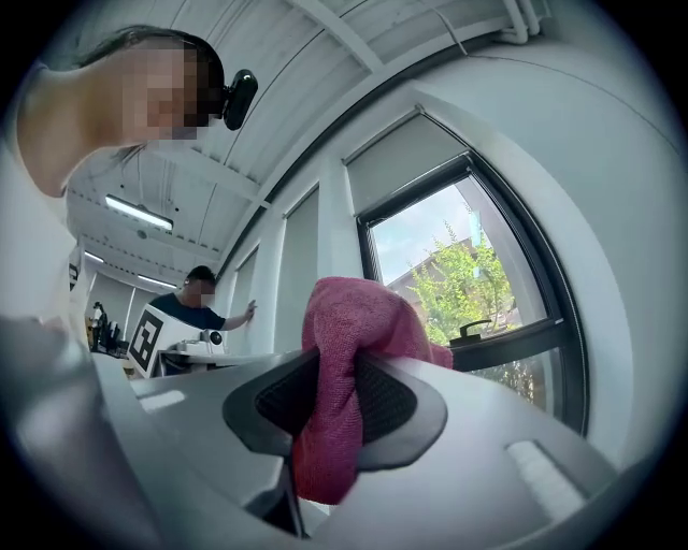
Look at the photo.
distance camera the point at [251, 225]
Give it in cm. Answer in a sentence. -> The point at [251, 225] sits about 211.5 cm away.
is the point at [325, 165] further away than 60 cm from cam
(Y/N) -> Y
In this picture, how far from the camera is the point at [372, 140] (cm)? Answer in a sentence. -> I'd say 105.1 cm.
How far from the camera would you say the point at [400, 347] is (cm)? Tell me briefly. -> Roughly 10.4 cm.
